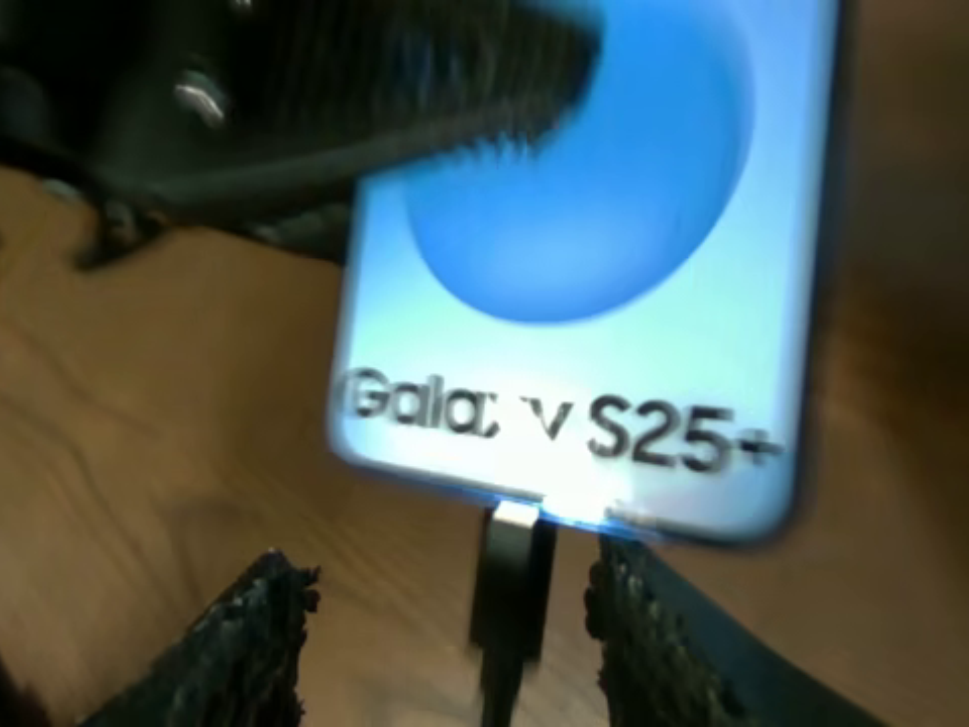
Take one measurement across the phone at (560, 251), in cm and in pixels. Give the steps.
Actual size ≈ 7.3 cm
Edges: (353, 232), (816, 275)
Size in pixels = sqrt((816 - 353)^2 + (275 - 232)^2) = 465 px
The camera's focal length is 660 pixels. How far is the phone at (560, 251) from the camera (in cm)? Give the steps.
Distance from the camera = focal length * actual size / size in pixels = 660 * 7.3 / 465 = 10.4 cm
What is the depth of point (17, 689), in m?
0.458
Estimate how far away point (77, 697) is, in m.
0.427
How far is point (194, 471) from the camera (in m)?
0.464
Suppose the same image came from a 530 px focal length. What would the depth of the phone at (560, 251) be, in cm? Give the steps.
Distance from the camera = focal length * actual size / size in pixels = 530 * 7.3 / 465 = 8.3 cm
